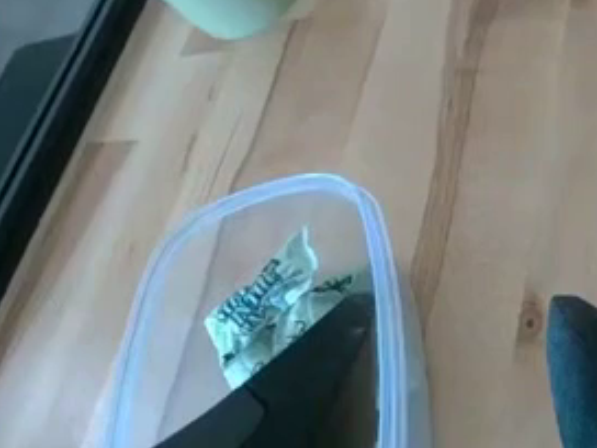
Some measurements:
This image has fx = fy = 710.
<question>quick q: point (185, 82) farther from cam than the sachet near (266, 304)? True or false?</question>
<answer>True</answer>
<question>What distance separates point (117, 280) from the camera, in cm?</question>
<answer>34.3 cm</answer>
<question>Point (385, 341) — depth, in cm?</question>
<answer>19.3 cm</answer>
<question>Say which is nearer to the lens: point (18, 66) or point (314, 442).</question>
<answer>Point (314, 442)</answer>
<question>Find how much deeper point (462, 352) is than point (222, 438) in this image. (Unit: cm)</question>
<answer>16.5 cm</answer>
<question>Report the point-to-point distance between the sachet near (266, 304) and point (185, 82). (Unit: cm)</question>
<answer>18.1 cm</answer>
